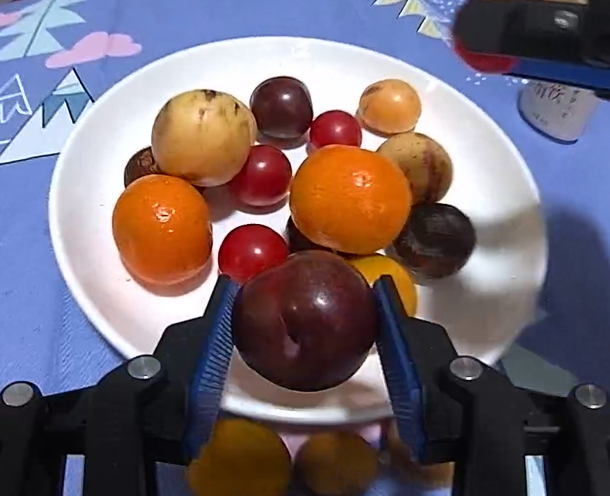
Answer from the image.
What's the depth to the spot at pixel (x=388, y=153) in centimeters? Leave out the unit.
21.3
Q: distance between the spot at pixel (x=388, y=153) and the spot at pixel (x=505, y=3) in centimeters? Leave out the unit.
11.5
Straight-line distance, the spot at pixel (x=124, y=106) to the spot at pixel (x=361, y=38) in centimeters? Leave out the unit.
23.9
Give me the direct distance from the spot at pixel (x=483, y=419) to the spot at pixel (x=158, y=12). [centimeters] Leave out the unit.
41.9
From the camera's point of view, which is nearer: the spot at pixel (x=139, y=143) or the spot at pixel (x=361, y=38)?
spot at pixel (x=139, y=143)
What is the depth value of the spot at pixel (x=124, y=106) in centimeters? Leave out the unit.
22.7
